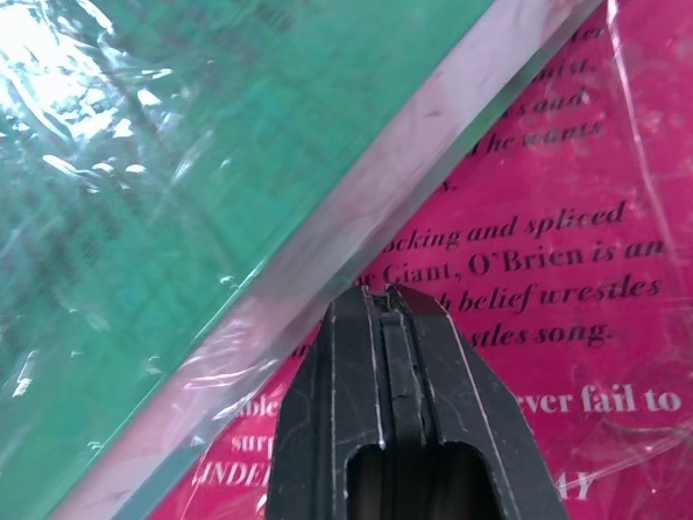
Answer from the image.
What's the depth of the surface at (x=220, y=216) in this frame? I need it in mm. 95 mm.
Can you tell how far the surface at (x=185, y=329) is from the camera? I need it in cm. 9.4 cm.
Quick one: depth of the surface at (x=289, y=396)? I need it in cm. 6.7 cm.
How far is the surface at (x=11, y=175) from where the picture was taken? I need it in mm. 120 mm.
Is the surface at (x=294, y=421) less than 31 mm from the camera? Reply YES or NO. NO.
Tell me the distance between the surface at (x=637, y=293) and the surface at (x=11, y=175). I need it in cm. 15.2 cm.
